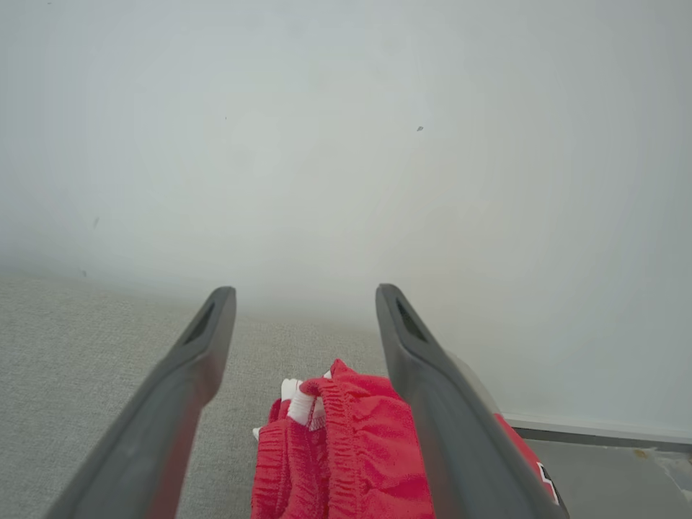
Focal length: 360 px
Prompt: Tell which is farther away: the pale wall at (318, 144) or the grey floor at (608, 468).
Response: grey floor

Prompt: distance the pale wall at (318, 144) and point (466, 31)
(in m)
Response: 0.190

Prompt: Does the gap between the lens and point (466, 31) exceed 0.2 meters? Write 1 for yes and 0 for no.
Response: 1

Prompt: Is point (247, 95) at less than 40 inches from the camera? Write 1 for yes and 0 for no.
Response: 1

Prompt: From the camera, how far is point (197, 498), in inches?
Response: 7.9

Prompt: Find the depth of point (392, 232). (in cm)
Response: 47.9

